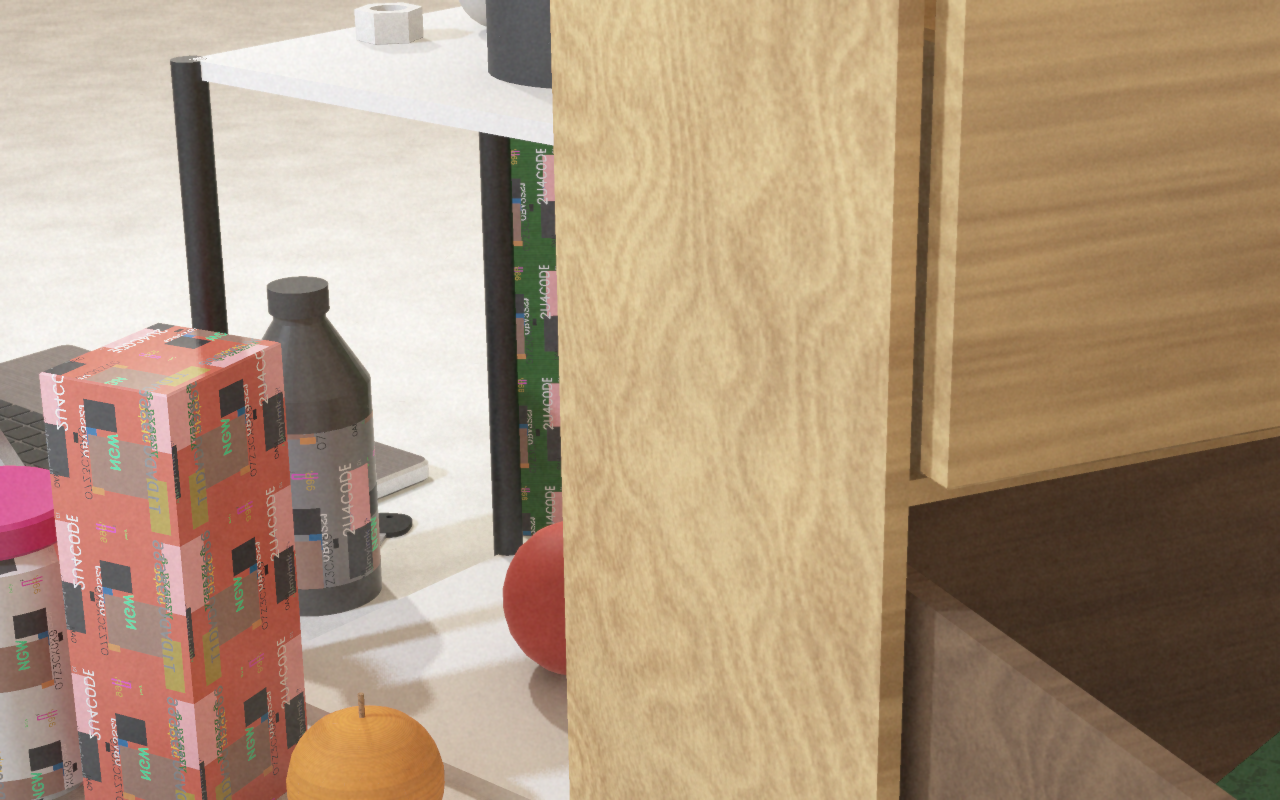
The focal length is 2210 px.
viewer distance to the bottle seen at (327, 451) (centimeters) = 107.6
point (636, 771) vs point (556, 742) closest = point (636, 771)
camera-to-box seen at (178, 564) distance (centimeters) = 84.9
farther one between the nut seen at (389, 23) and point (674, 394) = nut seen at (389, 23)
d(the box seen at (178, 564), point (507, 724)) (centimeters) = 19.1
point (963, 426) depth value (centimeters) = 50.7
which nearer point (164, 531) or point (507, 724) = point (164, 531)
camera depth of point (1038, 108) (centimeters) = 48.9
